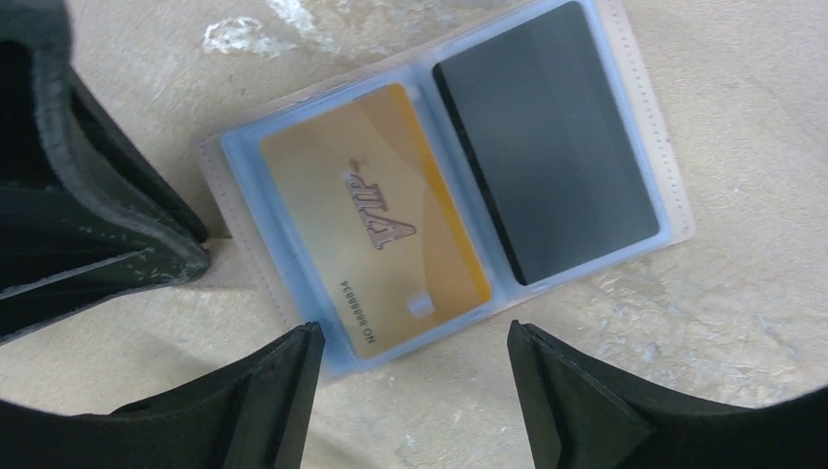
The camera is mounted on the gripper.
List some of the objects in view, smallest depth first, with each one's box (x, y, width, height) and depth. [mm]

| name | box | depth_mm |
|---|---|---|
| gold card | [261, 84, 230, 275] | 149 |
| dark gray card | [434, 2, 225, 282] | 151 |
| clear plastic card holder | [194, 0, 499, 379] | 151 |

